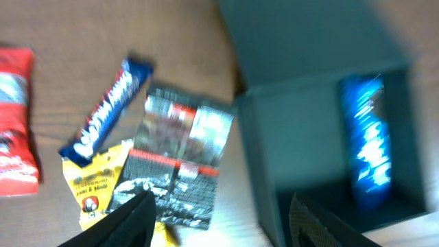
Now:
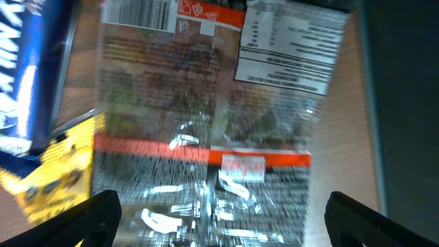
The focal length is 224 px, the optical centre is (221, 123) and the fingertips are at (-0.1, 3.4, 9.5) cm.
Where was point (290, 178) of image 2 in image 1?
[209, 177]
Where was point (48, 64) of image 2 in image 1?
[113, 122]
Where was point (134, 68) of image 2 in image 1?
[152, 126]
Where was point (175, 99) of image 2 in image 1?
[165, 140]
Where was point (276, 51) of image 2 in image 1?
[206, 127]
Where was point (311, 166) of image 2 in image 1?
[219, 175]
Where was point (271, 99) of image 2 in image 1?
[203, 145]
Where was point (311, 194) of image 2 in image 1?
[218, 187]
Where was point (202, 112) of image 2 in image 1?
[175, 145]
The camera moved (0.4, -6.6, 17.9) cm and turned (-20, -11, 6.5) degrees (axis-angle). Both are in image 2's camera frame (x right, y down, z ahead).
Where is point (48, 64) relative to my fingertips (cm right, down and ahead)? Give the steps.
Match in image 1: (113, 122)
Lens distortion: small
With the camera's turn undone = (113, 122) rotated by (20, 11, -6.5) degrees = (154, 53)
Shift in x = 154 - 48 = 106 px
Pixels from centre = 154 - 221 = -67 px
Depth = (focal length * move right - pixels from centre * move ahead) / shift = (224 * 0.4 - (-67) * 17.9) / 106 = (89.6 - (-1199.3)) / 106 = 1288.9 / 106 = 12.2 cm
Right of the camera: about -9.6 cm
Down from the camera: about -3.3 cm
From the fingertips = (right, down, depth) - fingertips = (-9.6, -3.3, 12.2) - (-0.1, 3.4, 9.5) = (-9.5, -6.7, 2.7) cm
Would closing now pinch that exact spot? no
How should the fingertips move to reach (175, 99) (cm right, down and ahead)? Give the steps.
Match in image 1: (165, 140)
Lens distortion: small
With the camera's turn undone = (165, 140) rotated by (20, 11, -6.5) degrees = (206, 65)
Shift in y = 65 - 99 = -34 px
Pixels from centre = 65 - 123 = -58 px
Depth = (focal length * move down - pixels from centre * move ahead) / shift = (224 * (-6.6) - (-58) * 17.9) / (-34) = (-1478.4 - (-1038.2)) / (-34) = -440.2 / (-34) = 12.9 cm
Right of the camera = (x - centre x) * depth / focal length = (175 - 221) * 12.9 / 224 = -2.6 cm
Down from the camera = (y - centre y) * depth / focal length = (99 - 123) * 12.9 / 224 = -1.4 cm
From the fingertips = (right, down, depth) - fingertips = (-2.6, -1.4, 12.9) - (-0.1, 3.4, 9.5) = (-2.5, -4.8, 3.4) cm
Would closing now pinch that exact spot? no
